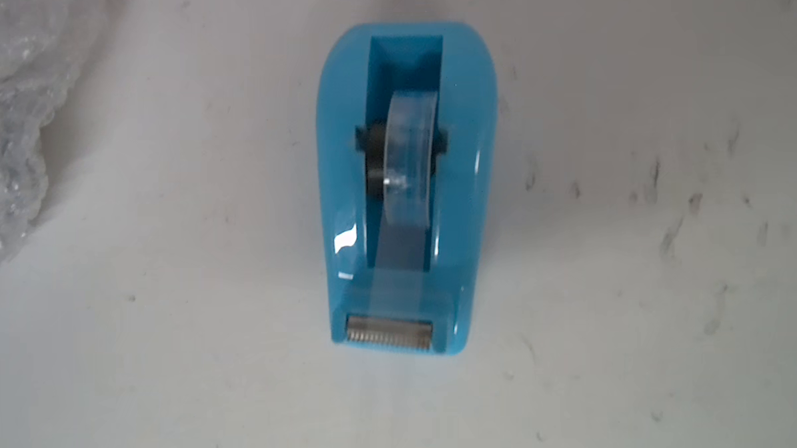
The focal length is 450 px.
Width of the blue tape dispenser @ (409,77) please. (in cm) 5.3 centimeters
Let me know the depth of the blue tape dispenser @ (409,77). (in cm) 14.1 centimeters
